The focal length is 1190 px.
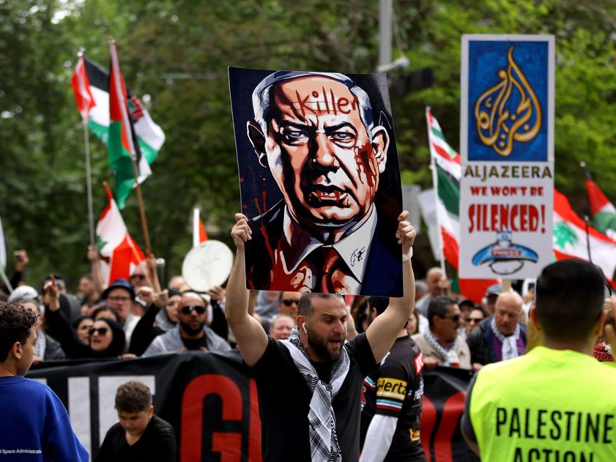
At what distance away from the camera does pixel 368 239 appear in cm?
588

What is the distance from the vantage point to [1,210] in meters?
29.1

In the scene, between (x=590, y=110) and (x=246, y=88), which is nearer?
(x=246, y=88)

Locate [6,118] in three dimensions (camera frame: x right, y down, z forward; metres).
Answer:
(-7.43, -2.78, 29.43)

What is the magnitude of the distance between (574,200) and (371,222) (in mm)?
23312

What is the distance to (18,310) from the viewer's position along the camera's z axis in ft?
16.9

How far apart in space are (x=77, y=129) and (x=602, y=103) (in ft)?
55.2

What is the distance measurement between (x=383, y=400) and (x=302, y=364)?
5.61 ft

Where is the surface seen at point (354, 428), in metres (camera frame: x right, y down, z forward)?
(0.22, 0.92, 5.55)

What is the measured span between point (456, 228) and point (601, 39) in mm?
13598

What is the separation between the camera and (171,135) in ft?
95.0

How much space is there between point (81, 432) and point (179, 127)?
20.0 metres

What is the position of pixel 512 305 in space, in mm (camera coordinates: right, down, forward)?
(1715, 627, 9981)

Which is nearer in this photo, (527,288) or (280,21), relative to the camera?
(527,288)

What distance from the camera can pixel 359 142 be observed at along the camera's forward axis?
5916mm

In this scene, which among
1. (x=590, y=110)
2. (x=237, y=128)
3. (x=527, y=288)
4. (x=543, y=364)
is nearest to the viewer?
(x=543, y=364)

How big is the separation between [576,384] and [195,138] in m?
25.8

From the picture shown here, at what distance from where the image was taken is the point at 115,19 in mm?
37697

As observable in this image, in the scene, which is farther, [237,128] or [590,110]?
[590,110]

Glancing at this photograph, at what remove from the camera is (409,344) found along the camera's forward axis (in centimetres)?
732

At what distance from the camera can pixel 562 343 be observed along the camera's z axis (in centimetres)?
375

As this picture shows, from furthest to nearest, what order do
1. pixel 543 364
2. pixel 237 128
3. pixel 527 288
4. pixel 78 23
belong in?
1. pixel 78 23
2. pixel 527 288
3. pixel 237 128
4. pixel 543 364

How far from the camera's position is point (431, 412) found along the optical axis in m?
9.46
